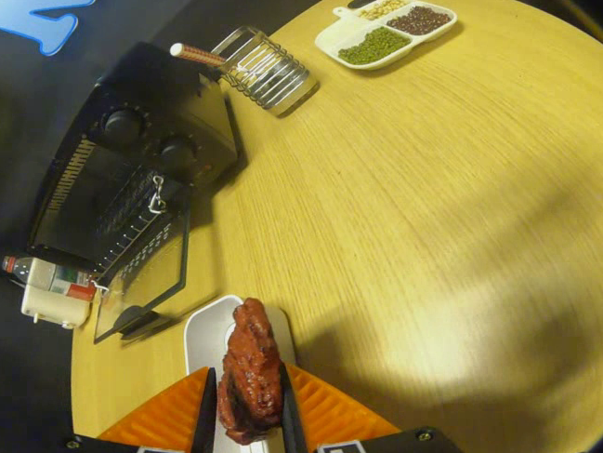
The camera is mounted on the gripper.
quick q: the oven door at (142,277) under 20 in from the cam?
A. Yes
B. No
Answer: A.
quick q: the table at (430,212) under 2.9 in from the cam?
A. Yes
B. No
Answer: B.
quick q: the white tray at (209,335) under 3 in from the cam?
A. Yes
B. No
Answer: B.
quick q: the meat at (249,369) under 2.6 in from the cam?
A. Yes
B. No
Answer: B.
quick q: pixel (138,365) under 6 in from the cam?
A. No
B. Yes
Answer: A.
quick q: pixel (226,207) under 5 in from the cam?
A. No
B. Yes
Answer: A.
